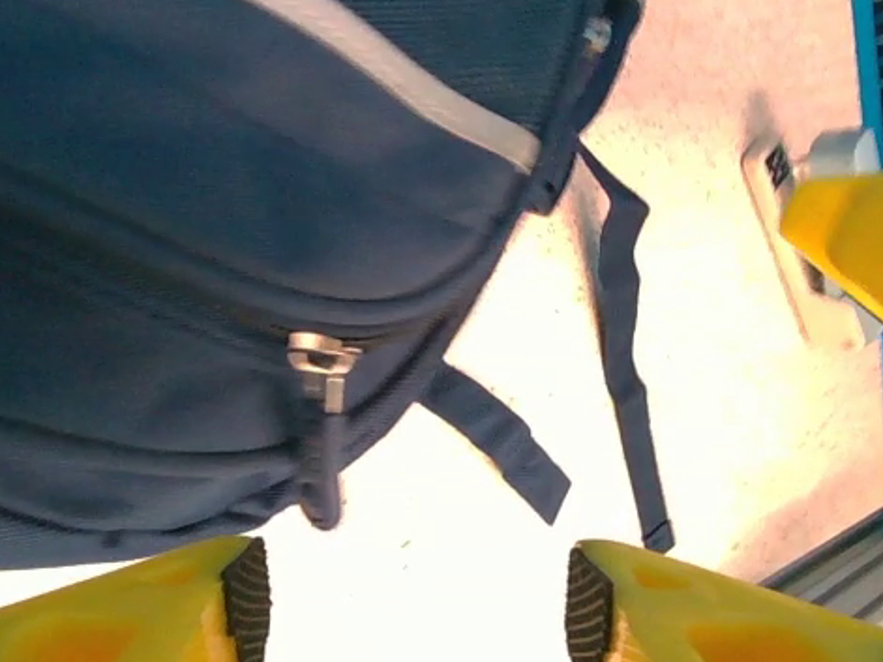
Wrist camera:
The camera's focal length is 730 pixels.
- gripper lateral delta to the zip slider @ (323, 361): left 0.7 inches
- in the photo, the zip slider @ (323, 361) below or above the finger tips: above
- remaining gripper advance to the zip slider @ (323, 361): 2.1 inches
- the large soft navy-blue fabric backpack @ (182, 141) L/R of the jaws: left
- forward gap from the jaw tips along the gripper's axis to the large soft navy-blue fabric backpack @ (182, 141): 2.3 inches
